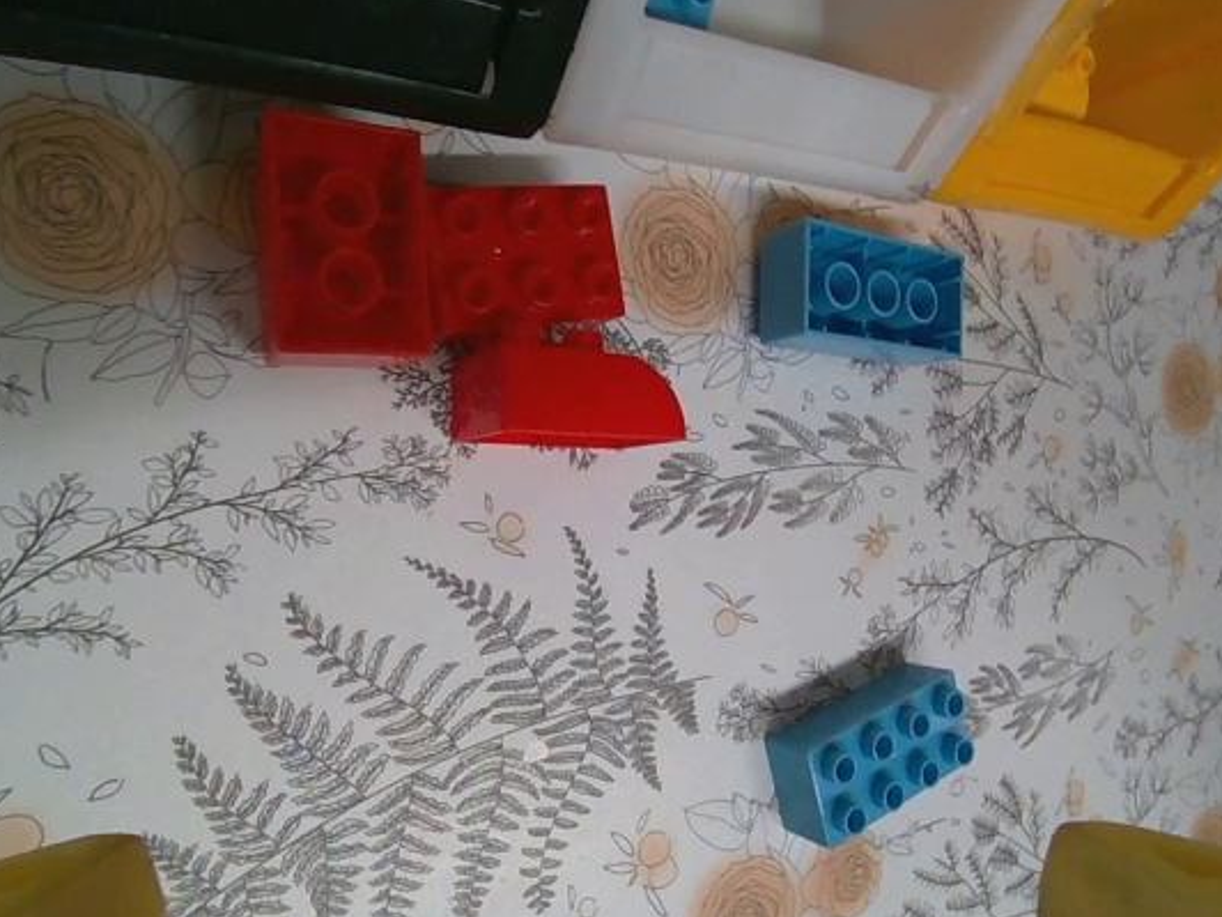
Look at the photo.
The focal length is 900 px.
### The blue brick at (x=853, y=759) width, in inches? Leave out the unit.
1.4

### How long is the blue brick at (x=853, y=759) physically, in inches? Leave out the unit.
2.6

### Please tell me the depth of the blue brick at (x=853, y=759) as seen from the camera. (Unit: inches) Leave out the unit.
10.0

